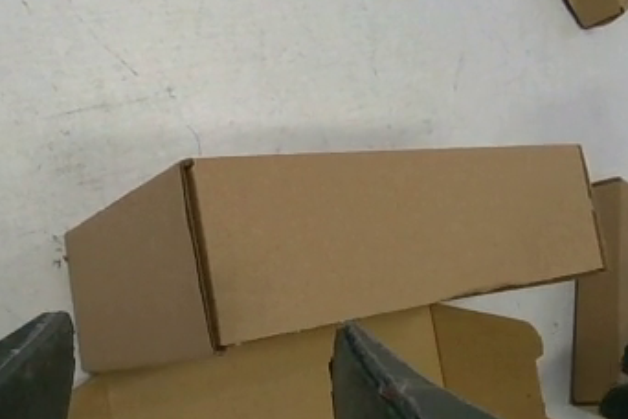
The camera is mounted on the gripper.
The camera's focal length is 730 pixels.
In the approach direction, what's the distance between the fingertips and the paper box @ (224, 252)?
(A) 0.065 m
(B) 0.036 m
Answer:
(B)
